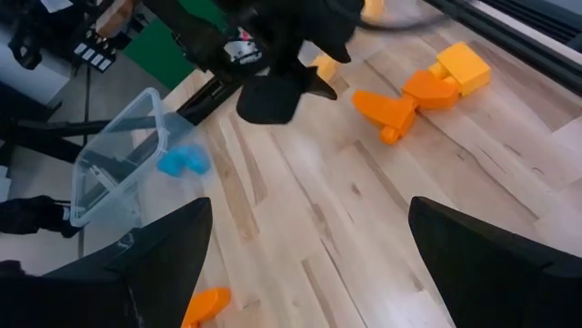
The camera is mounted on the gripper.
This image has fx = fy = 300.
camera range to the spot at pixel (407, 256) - 37 cm
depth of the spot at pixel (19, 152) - 397 cm
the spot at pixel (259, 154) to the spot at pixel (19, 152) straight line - 495 cm
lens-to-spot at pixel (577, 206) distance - 31 cm
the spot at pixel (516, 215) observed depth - 33 cm
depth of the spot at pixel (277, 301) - 44 cm
